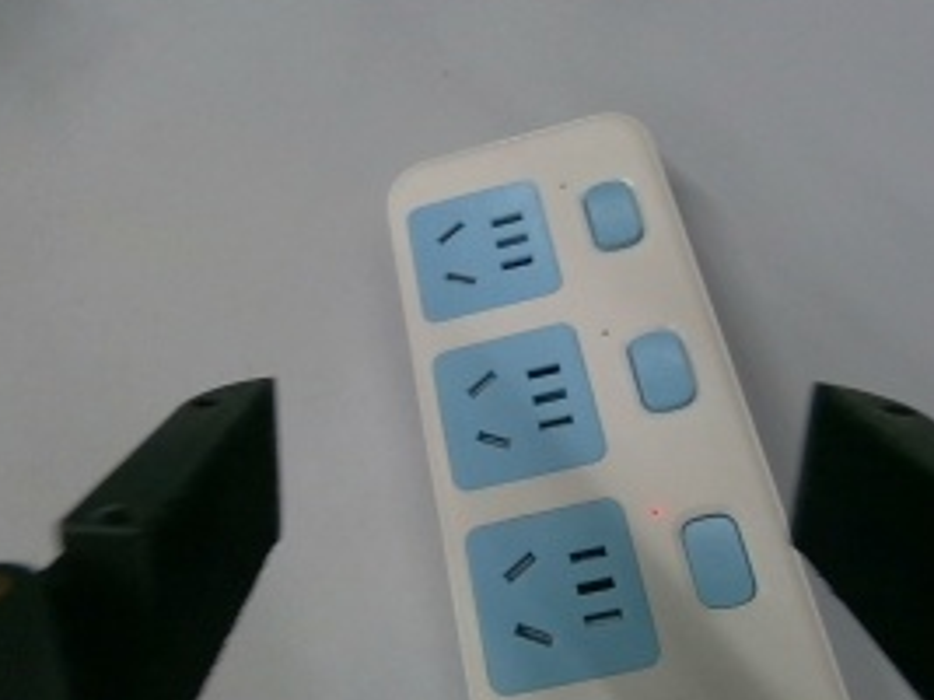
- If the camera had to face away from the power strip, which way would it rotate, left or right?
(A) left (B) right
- A
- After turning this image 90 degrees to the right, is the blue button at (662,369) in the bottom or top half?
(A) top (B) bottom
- B
